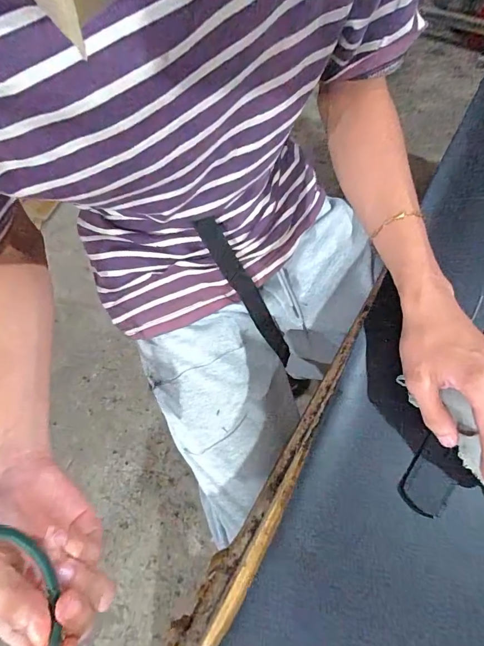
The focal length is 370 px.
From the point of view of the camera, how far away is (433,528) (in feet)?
0.946

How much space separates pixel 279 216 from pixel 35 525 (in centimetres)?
38.6

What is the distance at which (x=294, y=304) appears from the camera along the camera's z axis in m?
0.472

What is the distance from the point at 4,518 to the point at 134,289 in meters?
0.249

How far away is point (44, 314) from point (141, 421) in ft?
2.631

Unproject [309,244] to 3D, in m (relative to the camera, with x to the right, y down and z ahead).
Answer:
(0.088, -0.102, 0.476)

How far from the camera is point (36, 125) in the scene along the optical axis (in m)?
0.219

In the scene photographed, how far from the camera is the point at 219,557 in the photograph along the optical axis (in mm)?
324

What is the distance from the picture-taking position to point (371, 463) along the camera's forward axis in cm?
30.3

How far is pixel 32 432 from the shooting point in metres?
0.293

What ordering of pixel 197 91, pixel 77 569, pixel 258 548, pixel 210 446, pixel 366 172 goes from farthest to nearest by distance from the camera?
pixel 210 446 → pixel 366 172 → pixel 258 548 → pixel 197 91 → pixel 77 569

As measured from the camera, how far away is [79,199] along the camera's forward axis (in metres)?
0.289

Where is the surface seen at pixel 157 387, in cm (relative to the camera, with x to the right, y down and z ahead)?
(-9.9, 7.5, 43.1)

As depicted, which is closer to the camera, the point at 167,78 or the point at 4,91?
the point at 4,91

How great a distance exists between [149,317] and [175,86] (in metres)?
0.243

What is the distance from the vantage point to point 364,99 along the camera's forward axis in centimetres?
35.6

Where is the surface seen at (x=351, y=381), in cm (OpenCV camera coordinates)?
(9.8, 5.2, 32.7)

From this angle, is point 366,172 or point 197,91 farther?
point 366,172

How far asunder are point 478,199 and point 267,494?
1.410ft

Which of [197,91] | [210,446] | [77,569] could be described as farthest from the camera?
[210,446]

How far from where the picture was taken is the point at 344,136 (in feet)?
1.238

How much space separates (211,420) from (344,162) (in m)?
0.308
